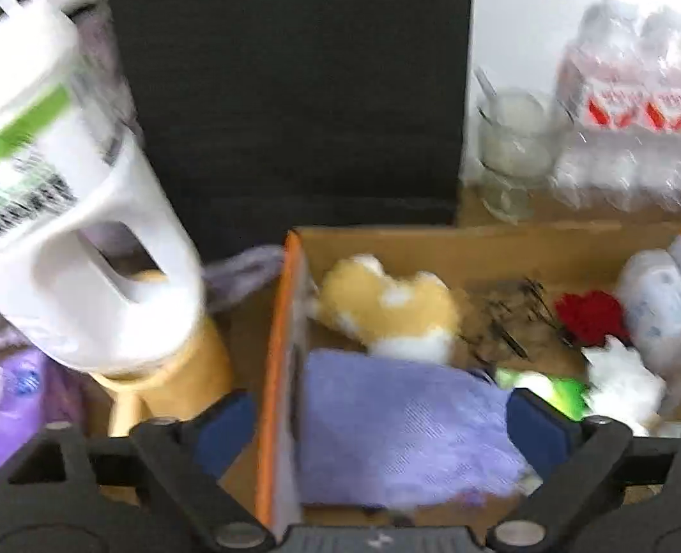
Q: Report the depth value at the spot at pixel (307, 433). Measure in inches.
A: 11.0 inches.
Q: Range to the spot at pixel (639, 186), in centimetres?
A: 44.2 centimetres.
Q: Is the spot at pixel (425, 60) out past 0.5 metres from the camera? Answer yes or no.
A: No.
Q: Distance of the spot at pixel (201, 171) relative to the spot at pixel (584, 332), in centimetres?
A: 32.4 centimetres.
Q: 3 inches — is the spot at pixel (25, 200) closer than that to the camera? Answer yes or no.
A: No.
